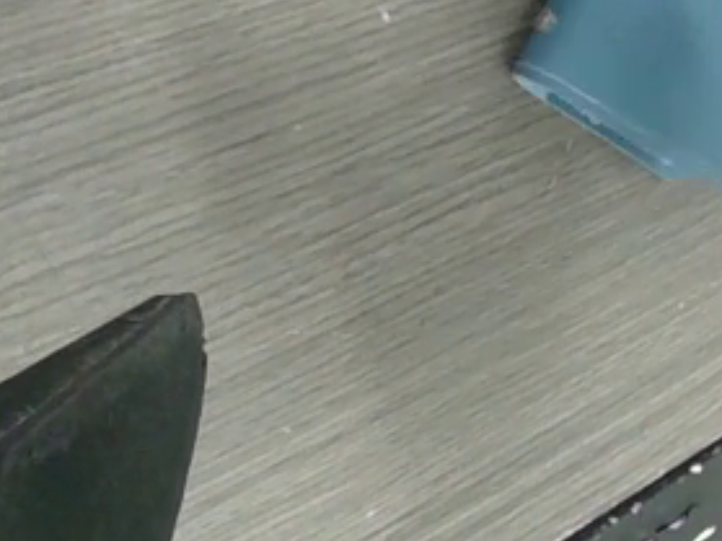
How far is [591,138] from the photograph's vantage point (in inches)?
11.86

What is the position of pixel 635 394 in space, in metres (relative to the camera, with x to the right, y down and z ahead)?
(0.086, 0.038, 0.344)

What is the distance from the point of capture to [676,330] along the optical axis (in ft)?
1.13

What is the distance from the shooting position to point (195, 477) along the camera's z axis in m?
0.27

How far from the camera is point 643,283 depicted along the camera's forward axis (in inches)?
12.99

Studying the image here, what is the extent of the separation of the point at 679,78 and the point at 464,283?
0.253 ft

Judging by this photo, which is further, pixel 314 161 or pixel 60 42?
pixel 314 161

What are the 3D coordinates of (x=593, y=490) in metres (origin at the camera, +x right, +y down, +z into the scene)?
(0.073, 0.068, 0.347)

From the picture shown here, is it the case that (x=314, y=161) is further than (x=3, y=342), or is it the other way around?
(x=314, y=161)

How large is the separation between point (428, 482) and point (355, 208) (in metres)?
0.09

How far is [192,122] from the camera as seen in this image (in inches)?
9.53

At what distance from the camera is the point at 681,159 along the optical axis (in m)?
0.29

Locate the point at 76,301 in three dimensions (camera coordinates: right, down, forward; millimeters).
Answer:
(-58, 6, 242)

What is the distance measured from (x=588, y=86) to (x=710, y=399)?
14.0 centimetres

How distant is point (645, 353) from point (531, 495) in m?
0.06

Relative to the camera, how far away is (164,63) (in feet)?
0.77

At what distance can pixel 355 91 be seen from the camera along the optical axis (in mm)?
259

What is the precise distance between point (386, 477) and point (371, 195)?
7.9 cm

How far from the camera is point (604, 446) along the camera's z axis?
34.4 cm

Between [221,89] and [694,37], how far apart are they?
0.12m
